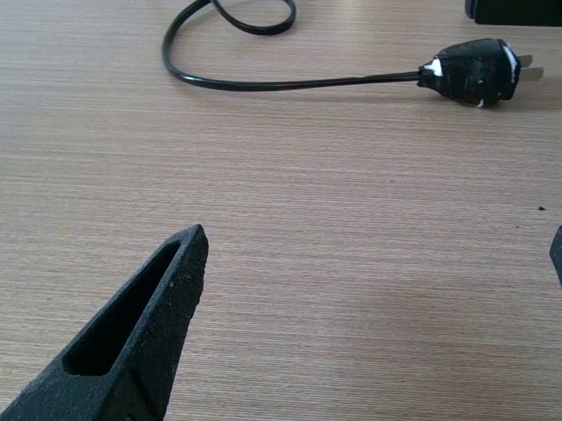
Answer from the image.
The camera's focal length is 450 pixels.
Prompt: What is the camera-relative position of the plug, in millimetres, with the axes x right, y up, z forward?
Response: (61, 86, 215)

